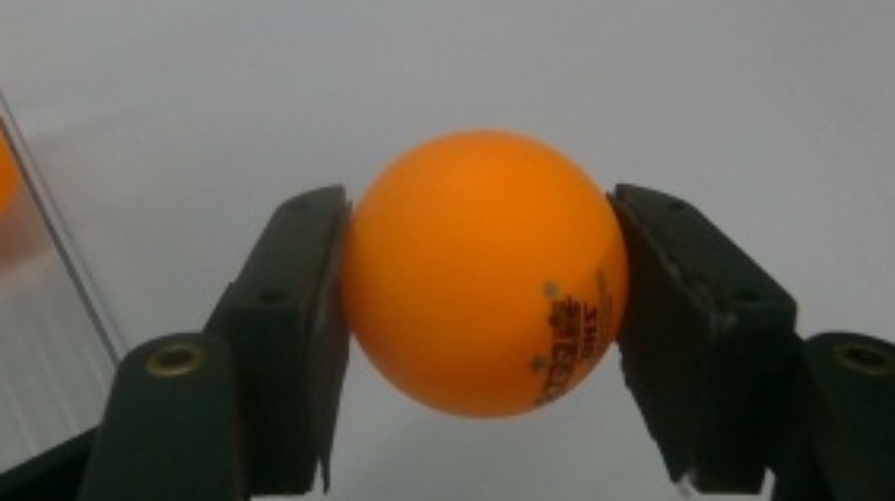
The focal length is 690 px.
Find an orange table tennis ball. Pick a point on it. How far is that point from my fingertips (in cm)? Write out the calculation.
Where the fingertips would meet: at (471, 245), depth ≈ 11.4 cm
Orange table tennis ball: at (483, 255), depth ≈ 7.0 cm
Forward = object depth − fingertip depth = 7.0 − 11.4 = -4.4 cm
Right of the fingertips ≈ -0.2 cm
Down from the fingertips ≈ -0.2 cm
Distance = √(forward² + right² + down²) = √((-4.4)² + (-0.2)² + (-0.2)²) = 4.4 cm
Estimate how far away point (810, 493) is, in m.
0.064
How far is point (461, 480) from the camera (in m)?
0.194
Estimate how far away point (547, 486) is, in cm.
19.8
